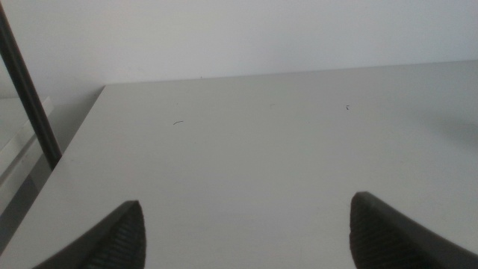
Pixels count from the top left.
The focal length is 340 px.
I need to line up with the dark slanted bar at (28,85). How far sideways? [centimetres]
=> 25.1 centimetres left
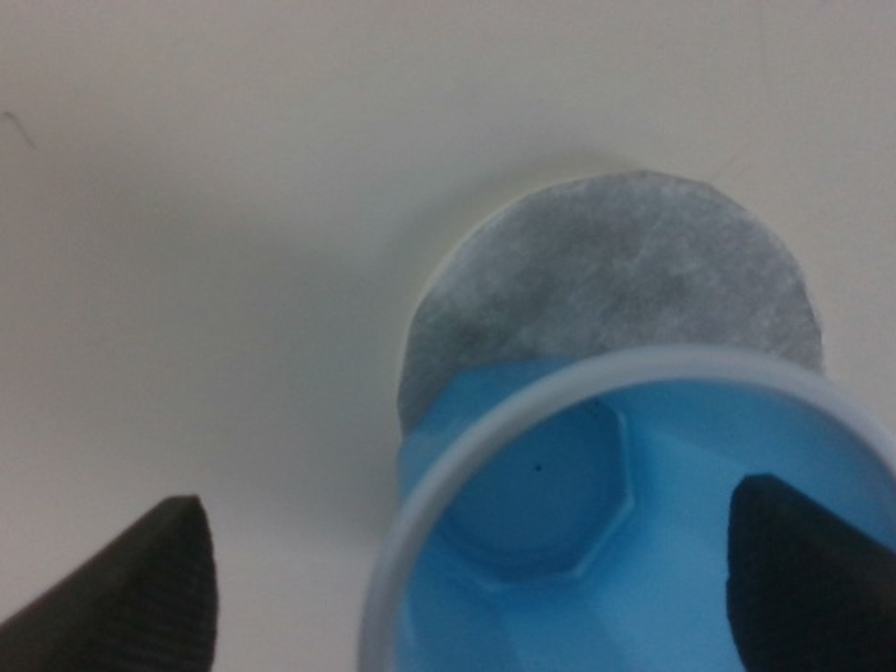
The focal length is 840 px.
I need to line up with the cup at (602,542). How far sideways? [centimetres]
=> 3.0 centimetres right
